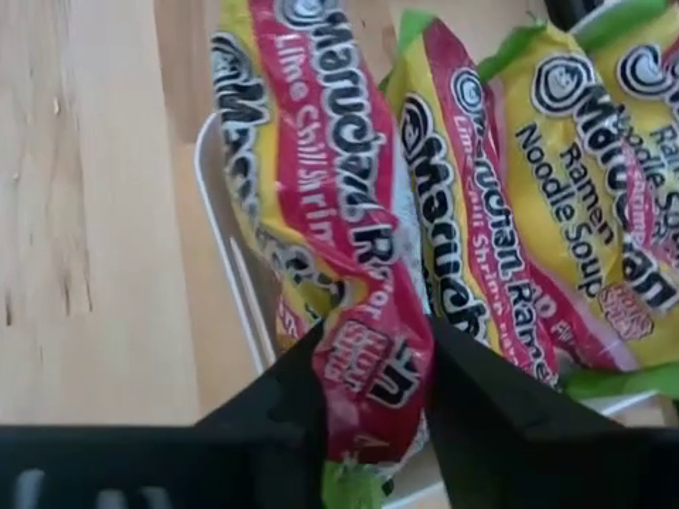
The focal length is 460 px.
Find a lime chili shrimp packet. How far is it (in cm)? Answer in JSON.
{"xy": [617, 290], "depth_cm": 14.5}
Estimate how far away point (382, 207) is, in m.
0.087
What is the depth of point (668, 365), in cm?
14.5
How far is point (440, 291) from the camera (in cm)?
13.3
